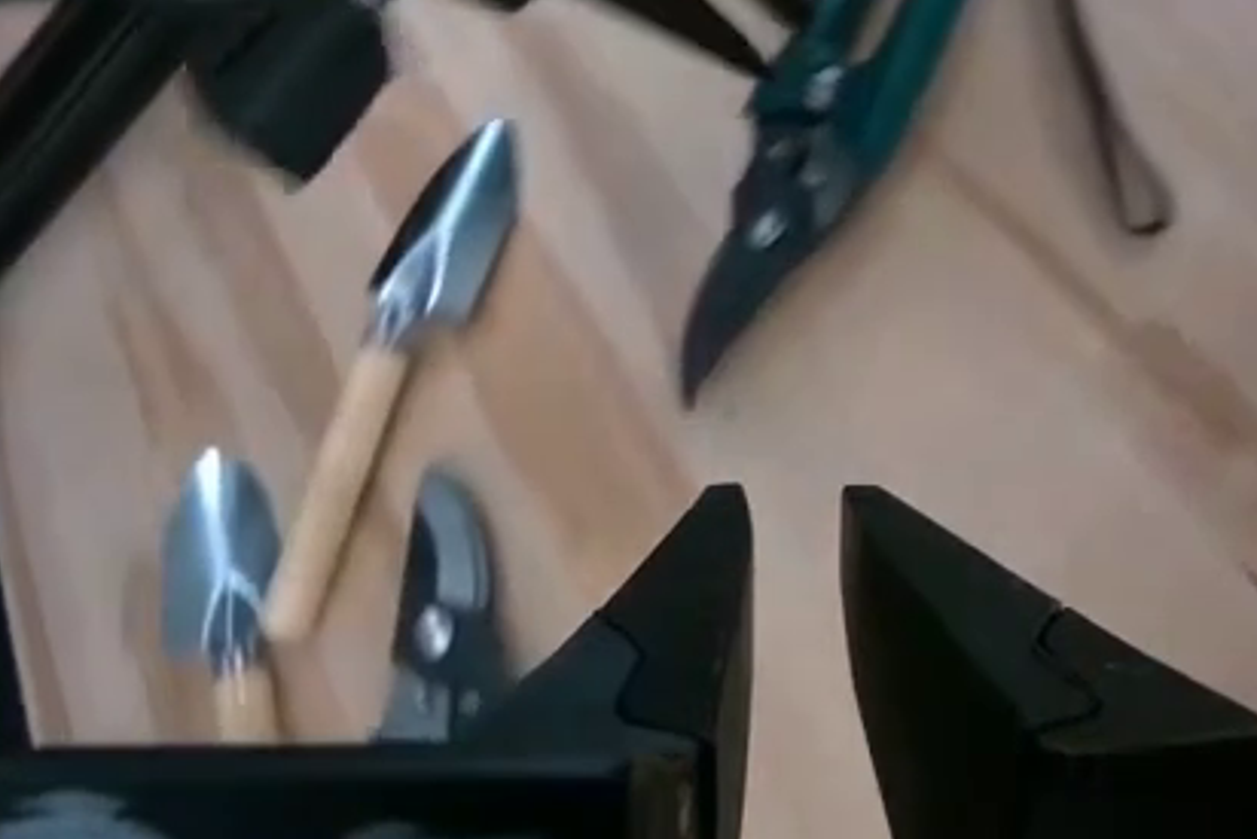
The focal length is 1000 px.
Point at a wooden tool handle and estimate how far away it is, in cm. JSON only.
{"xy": [352, 437], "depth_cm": 30.2}
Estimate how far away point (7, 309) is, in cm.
44.5
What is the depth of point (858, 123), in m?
0.241
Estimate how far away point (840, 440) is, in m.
0.239
